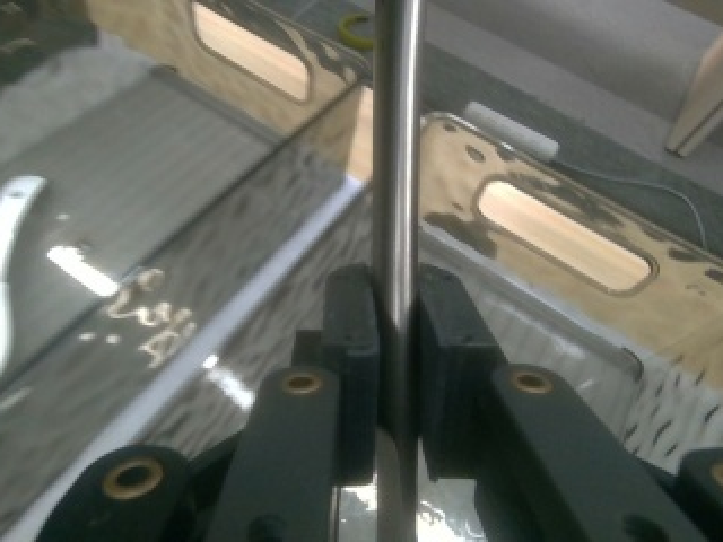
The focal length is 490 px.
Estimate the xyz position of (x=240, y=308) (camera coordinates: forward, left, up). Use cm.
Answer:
(23.7, 5.9, -1.8)

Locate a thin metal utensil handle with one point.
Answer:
[398, 136]

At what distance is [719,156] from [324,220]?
1.595m

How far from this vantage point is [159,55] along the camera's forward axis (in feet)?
0.996

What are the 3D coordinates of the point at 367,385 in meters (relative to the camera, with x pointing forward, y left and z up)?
(0.075, -0.001, -0.017)

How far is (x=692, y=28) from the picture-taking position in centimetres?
178.7

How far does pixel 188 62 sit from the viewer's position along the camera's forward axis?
299 mm

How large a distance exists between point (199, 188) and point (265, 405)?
22.7cm

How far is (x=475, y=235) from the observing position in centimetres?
26.3

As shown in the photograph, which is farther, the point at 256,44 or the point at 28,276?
the point at 256,44

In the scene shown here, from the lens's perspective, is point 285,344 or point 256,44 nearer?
point 285,344

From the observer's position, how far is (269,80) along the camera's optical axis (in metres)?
0.272

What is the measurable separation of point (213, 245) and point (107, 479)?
0.143 metres

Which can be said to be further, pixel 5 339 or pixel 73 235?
pixel 73 235

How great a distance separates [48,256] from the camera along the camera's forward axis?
9.17 inches

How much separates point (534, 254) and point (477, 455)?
0.190 m

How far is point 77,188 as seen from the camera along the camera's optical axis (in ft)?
0.839

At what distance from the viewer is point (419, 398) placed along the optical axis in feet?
0.281
